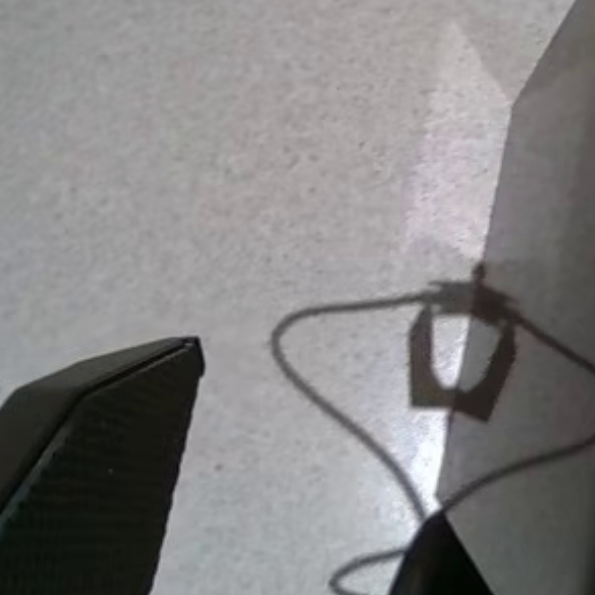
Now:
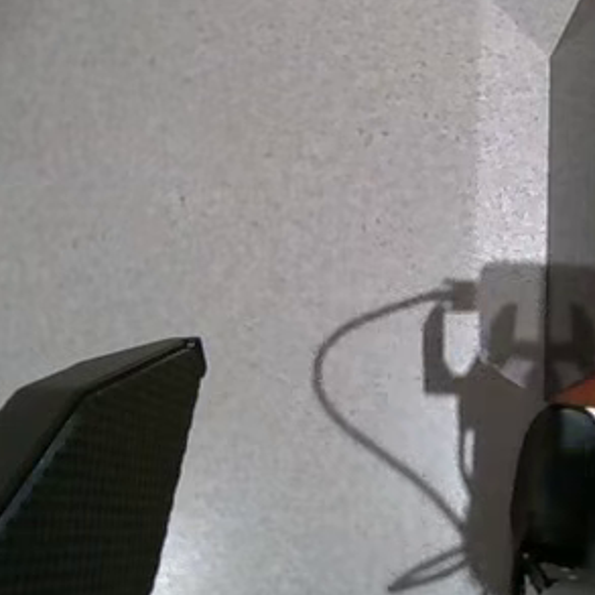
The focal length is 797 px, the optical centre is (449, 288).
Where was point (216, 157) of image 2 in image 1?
[118, 150]
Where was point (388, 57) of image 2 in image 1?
[332, 73]
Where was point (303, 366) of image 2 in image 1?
hidden
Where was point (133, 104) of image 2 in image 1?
[37, 73]
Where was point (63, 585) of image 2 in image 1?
on the gripper
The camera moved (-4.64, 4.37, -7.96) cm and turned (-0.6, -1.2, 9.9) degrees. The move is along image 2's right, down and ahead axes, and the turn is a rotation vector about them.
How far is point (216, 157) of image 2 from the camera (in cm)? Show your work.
Match in image 1: (118, 150)
Lens distortion: small
Corrected for the turn = (118, 150) rotated by (0.6, 1.2, -9.9) degrees = (118, 200)
Disparity in x = 118 - 216 = -98 px
Pixels from centre = 118 - 449 = -331 px
Depth = (focal length × move right - pixels from centre × move ahead) / disparity = (797 × (-4.64) - (-331) × (-7.96)) / (-98) = (-3698.08 - 2634.76) / (-98) = -6332.84 / (-98) = 64.6 cm
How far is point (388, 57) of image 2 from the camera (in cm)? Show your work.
Match in image 1: (332, 73)
Lens distortion: small
Corrected for the turn = (332, 73) rotated by (0.6, 1.2, -9.9) degrees = (313, 87)
Disparity in x = 313 - 388 = -75 px
Pixels from centre = 313 - 449 = -136 px
Depth = (focal length × move right - pixels from centre × move ahead) / disparity = (797 × (-4.64) - (-136) × (-7.96)) / (-75) = (-3698.08 - 1082.56) / (-75) = -4780.64 / (-75) = 63.7 cm
